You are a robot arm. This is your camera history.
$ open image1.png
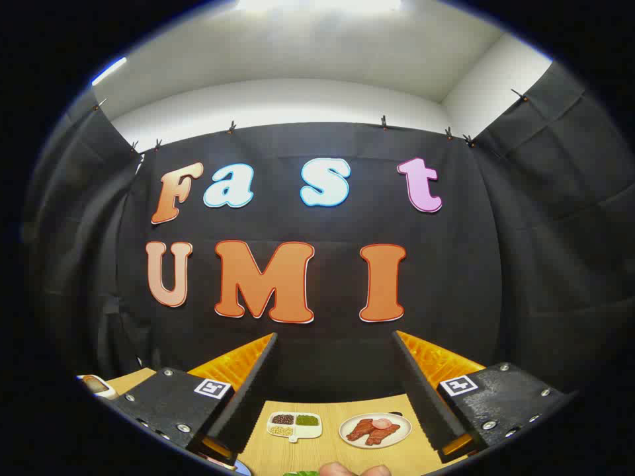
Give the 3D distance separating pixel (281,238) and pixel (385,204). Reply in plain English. The 3D distance between pixel (281,238) and pixel (385,204) comes to 0.415 m.
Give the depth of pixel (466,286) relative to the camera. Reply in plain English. Pixel (466,286) has a depth from the camera of 0.670 m.
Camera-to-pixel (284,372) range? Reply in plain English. Looking through the camera, pixel (284,372) is about 0.622 m away.
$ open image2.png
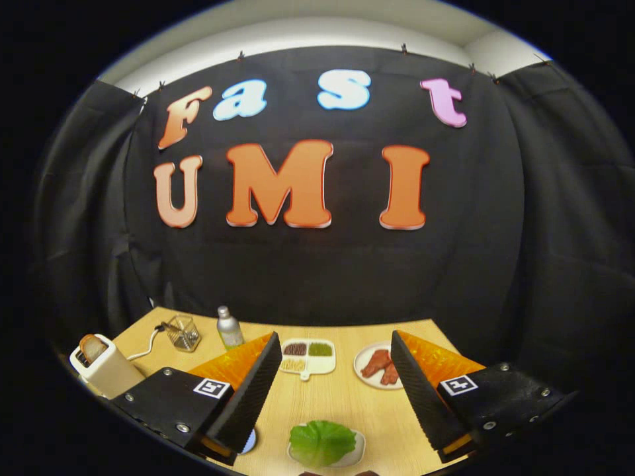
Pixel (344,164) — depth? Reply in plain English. Pixel (344,164) appears at a camera distance of 0.650 m.
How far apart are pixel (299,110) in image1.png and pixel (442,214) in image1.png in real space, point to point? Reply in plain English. The vector from pixel (299,110) in image1.png to pixel (442,214) in image1.png has a length of 1.420 m.
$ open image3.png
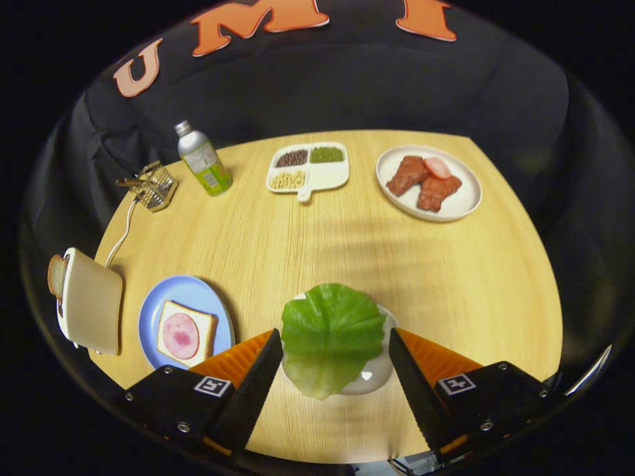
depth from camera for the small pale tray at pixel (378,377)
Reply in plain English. In camera coordinates, the small pale tray at pixel (378,377) has a depth of 0.201 m.
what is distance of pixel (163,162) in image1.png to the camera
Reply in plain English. Seen from the camera, pixel (163,162) in image1.png lies at a depth of 0.977 m.
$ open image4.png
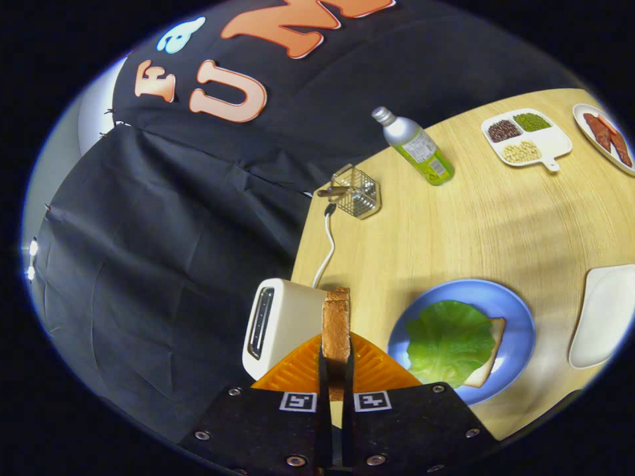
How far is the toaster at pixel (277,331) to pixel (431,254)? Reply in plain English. The distance from the toaster at pixel (277,331) to pixel (431,254) is 0.288 m.
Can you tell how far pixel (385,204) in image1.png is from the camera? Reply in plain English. From the lens, pixel (385,204) in image1.png is about 0.785 m away.
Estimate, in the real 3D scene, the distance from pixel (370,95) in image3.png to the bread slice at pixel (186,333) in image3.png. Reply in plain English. The Euclidean distance from pixel (370,95) in image3.png to the bread slice at pixel (186,333) in image3.png measures 0.678 m.
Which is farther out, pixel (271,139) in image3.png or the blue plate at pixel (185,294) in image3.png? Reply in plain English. Depth comparison of pixel (271,139) in image3.png and the blue plate at pixel (185,294) in image3.png: the farther is pixel (271,139) in image3.png.
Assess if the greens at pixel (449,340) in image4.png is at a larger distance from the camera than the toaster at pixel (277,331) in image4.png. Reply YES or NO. NO.
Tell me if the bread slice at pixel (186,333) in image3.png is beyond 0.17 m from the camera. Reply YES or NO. YES.
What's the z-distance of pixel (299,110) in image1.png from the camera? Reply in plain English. Pixel (299,110) in image1.png has a depth from the camera of 1.451 m.
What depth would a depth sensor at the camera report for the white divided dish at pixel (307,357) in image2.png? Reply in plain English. The z-distance from the camera to the white divided dish at pixel (307,357) in image2.png is 0.500 m.
